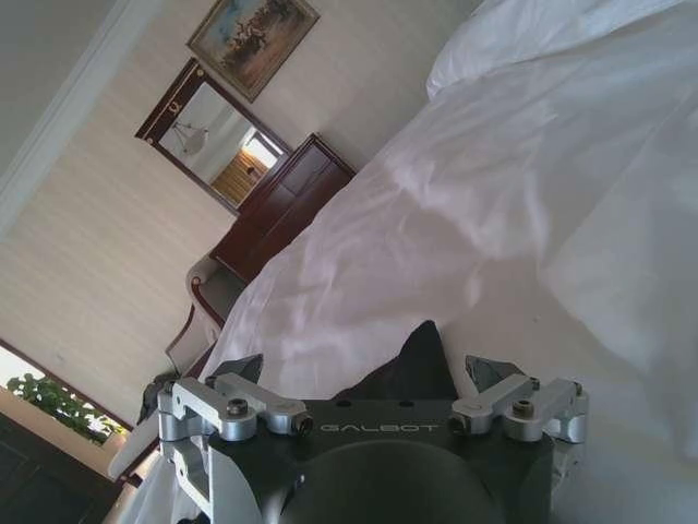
**What distance is pixel (153, 26) from the camera at?
A: 311.2 cm B: 31.2 cm C: 144.6 cm D: 67.2 cm**
A

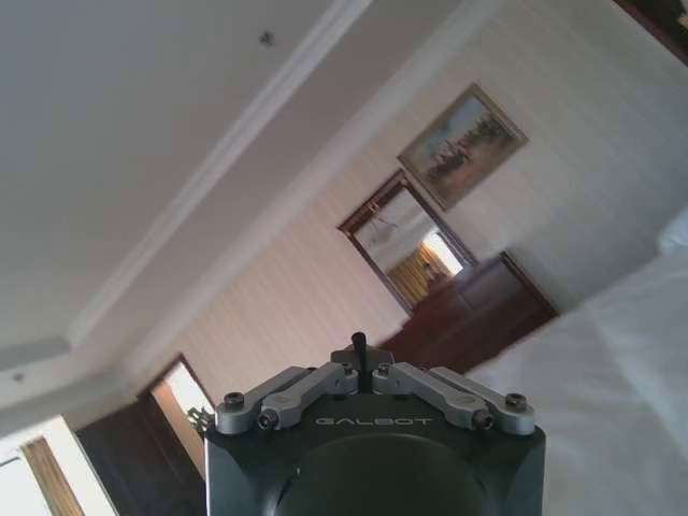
**What distance is pixel (314, 17) from the camera at?
A: 142.3 cm B: 45.9 cm C: 250.5 cm D: 80.8 cm**
C

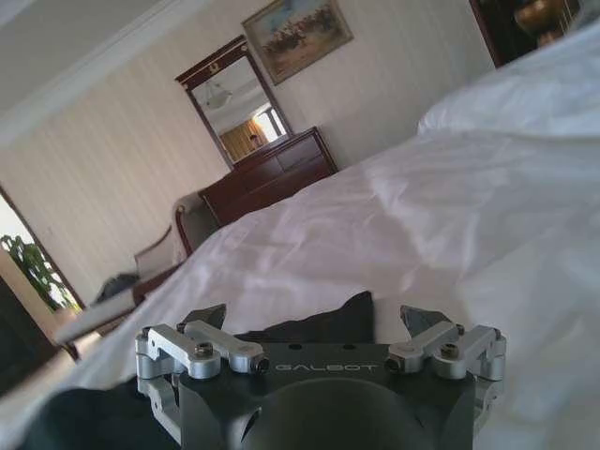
**What distance is pixel (295, 302) from the camera at?
A: 23.6 cm B: 47.7 cm C: 11.7 cm**
B

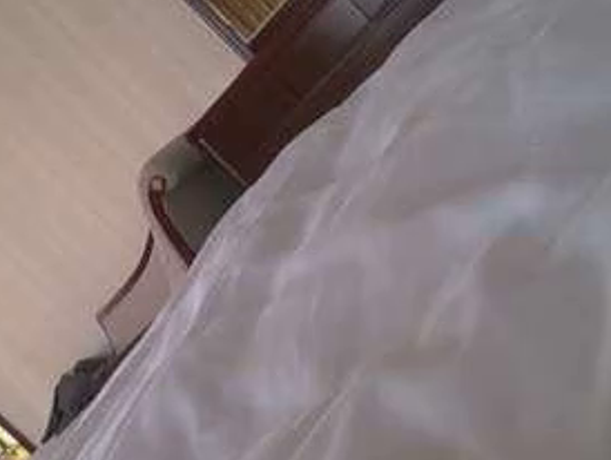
**What distance is pixel (10, 3) from the camera at?
A: 1493.5 cm B: 373.9 cm C: 747.3 cm D: 2984.7 cm**
B

